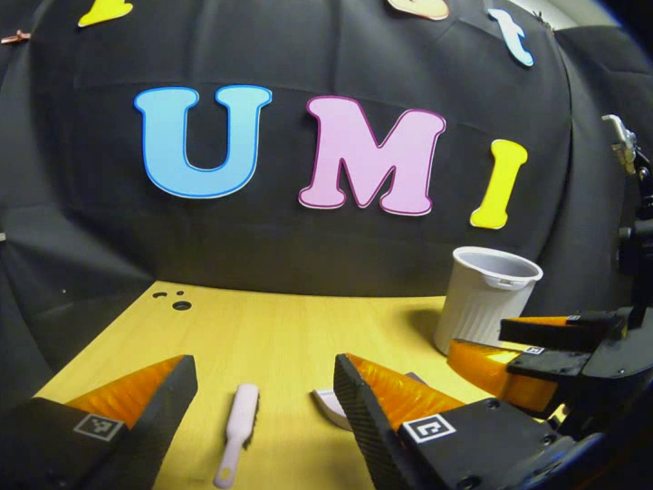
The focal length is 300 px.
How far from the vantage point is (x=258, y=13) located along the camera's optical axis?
1.614ft

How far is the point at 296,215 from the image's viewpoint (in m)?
0.730

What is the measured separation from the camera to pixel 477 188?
2.472 feet

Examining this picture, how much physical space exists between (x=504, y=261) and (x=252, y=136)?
2.386 feet

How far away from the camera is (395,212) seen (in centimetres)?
75.2

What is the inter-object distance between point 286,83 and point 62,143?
67.2cm

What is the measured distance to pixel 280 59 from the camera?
0.556 metres

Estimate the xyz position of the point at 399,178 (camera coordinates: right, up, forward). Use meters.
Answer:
(0.195, 0.187, 0.716)

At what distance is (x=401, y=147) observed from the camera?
683mm

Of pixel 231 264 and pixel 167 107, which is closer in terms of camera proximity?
pixel 167 107

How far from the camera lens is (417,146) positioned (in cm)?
68.6

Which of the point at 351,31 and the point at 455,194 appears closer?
the point at 351,31

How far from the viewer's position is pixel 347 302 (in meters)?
0.835

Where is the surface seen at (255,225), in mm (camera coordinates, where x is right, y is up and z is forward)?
(-181, 58, 728)

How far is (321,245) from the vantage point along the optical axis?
0.775 m

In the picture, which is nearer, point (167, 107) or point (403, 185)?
point (167, 107)

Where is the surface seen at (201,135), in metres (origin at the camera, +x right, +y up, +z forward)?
(-0.292, 0.303, 0.605)

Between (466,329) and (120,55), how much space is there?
112.6cm

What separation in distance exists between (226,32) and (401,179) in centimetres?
62.1

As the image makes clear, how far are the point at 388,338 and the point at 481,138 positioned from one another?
655 mm

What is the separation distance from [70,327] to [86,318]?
0.069 m
